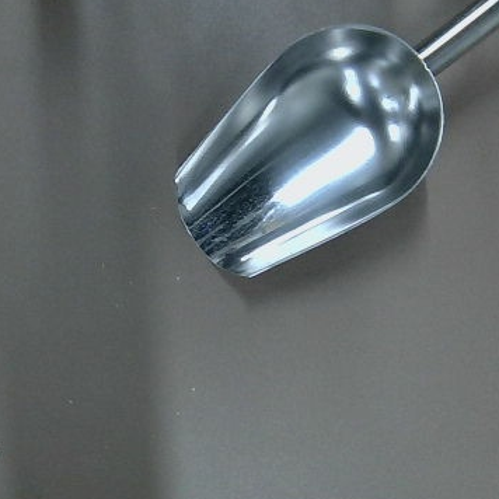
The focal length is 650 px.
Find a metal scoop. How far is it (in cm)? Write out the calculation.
Pixel: (317, 146)
Endpoints: (324, 29), (439, 144)
Span in pixels = √((439 − 324)² + (144 − 29)²) = 163 px
Real span ≈ 8.4 cm
Distance from the camera = focal length × real span / span in pixels = 650 × 8.4 / 163 = 33.5 cm
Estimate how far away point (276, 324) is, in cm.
37.1
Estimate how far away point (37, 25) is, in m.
0.382
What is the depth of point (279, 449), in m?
0.369
